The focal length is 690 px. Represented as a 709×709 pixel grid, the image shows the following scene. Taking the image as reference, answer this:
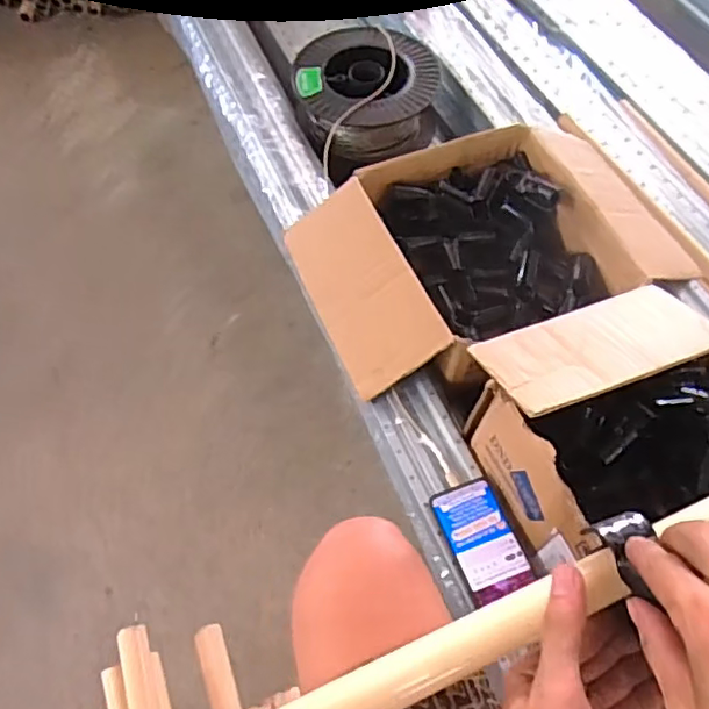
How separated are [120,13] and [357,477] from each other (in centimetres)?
115.3

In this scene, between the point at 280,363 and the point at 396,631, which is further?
the point at 280,363

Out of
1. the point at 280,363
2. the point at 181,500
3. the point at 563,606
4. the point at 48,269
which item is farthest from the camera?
the point at 48,269

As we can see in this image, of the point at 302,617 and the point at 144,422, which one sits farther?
the point at 144,422

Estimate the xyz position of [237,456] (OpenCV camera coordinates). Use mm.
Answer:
(-167, 145, 988)

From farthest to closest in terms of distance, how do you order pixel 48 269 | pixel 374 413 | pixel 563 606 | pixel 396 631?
1. pixel 48 269
2. pixel 374 413
3. pixel 396 631
4. pixel 563 606

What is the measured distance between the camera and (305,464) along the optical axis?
98.1cm

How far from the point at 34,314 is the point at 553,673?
1.066 m

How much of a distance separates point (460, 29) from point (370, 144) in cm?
28.4

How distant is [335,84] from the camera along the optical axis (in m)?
1.120

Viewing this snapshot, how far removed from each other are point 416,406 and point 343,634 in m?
0.464

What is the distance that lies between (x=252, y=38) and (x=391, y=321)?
719 millimetres

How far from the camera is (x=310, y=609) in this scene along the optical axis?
1.372ft

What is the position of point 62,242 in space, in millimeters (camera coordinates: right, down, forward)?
(-514, -197, 1215)

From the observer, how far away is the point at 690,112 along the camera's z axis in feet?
3.915

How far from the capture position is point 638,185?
3.638 ft

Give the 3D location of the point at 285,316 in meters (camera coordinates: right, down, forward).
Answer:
(-0.110, -0.060, 1.096)

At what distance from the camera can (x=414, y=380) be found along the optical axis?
2.834ft

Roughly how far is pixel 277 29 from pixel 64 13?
50.0 cm

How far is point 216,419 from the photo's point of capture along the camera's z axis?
1018mm

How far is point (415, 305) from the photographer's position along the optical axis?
2.831ft

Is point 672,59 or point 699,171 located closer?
point 699,171

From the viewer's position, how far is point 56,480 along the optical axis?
98.7 centimetres
